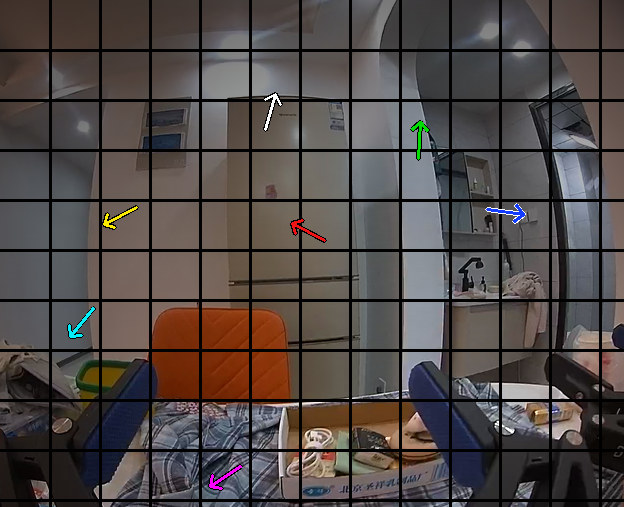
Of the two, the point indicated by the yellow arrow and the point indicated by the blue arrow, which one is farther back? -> The point indicated by the blue arrow
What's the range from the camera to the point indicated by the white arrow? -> 1.74 meters
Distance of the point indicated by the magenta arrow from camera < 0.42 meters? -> Yes
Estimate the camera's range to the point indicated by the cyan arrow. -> 2.51 meters
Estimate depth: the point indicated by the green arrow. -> 1.43 meters
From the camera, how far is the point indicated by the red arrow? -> 1.17 meters
